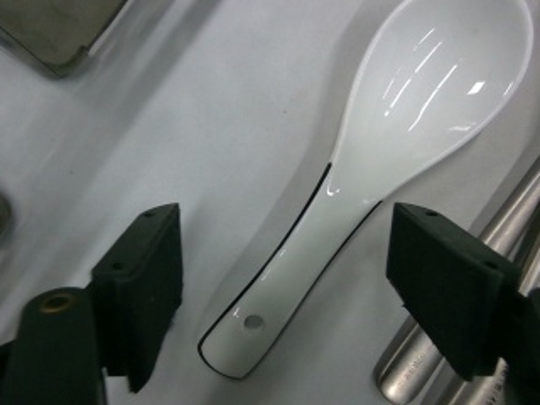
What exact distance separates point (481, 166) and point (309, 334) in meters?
0.08

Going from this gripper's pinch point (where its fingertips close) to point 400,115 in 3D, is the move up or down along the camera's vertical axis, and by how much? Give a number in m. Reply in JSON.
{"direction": "up", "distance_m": 0.035}

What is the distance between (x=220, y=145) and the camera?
0.374 ft

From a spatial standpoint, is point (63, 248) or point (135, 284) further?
point (63, 248)

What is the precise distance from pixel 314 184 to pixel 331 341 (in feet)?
0.16

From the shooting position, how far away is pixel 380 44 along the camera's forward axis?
12.1 centimetres

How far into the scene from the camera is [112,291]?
61 millimetres

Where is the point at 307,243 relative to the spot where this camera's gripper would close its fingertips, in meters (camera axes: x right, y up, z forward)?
(0.006, -0.006, 0.001)

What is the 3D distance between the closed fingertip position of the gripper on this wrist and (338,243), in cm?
1.7

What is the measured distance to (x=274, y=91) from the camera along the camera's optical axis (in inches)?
4.59

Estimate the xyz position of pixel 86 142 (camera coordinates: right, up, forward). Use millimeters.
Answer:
(-57, 19, 111)

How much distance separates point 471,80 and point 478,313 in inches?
3.39

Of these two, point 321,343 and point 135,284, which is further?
point 321,343

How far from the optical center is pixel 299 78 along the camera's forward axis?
11.8cm

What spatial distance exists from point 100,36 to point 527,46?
139 mm

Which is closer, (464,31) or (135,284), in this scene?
(135,284)

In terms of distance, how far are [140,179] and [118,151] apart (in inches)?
0.45

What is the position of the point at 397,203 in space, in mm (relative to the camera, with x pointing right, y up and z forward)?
(32, 0, 93)

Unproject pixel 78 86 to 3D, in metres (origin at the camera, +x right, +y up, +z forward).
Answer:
(-0.060, 0.036, 0.112)

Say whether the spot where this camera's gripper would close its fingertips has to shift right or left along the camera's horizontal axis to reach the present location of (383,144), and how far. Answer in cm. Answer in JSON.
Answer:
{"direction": "right", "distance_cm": 3.0}

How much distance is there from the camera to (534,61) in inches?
4.89

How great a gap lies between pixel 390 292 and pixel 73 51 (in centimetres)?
12.1

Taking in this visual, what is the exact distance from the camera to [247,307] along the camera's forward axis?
0.11 meters

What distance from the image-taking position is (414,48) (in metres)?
0.12

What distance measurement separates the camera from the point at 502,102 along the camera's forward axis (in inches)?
4.81
